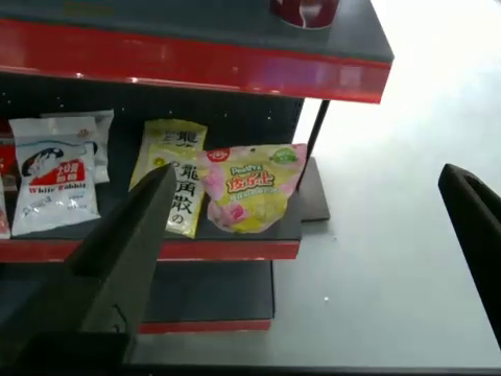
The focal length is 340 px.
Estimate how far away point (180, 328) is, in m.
0.966
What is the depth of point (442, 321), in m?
1.154
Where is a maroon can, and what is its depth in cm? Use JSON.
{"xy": [305, 15], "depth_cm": 31.8}
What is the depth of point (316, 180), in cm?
136.1
